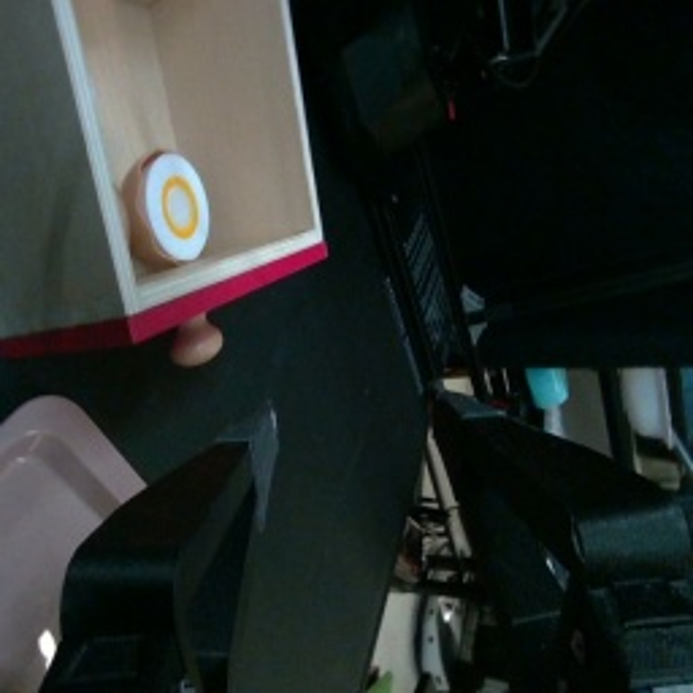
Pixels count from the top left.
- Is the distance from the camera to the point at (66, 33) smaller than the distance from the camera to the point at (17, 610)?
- Yes.
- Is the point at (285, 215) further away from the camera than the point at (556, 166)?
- No.
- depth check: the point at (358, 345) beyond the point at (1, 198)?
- Yes.
